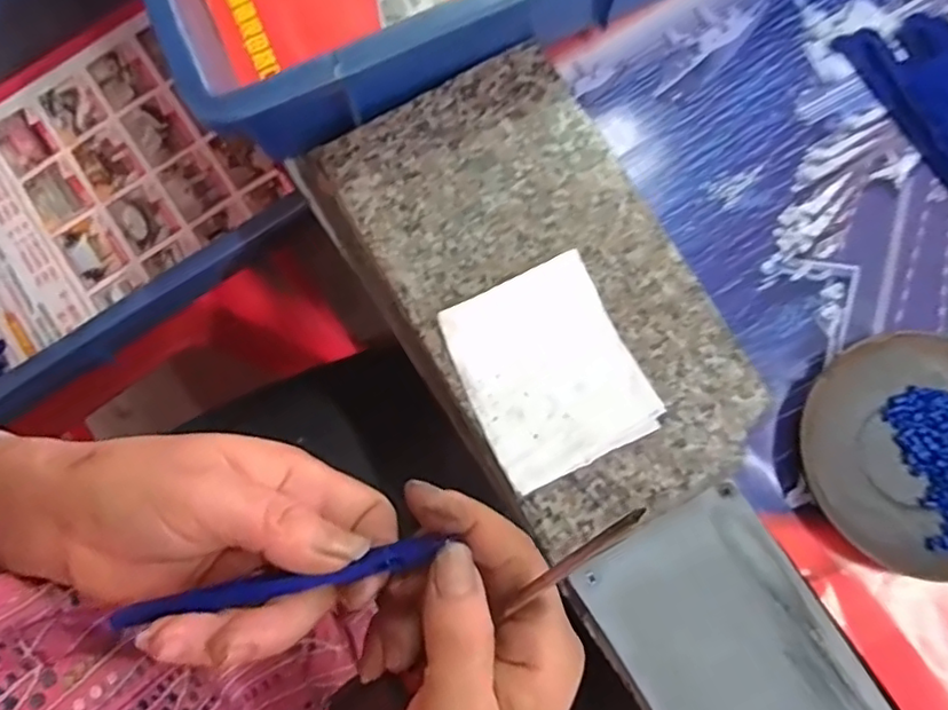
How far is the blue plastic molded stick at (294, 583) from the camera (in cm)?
23.6
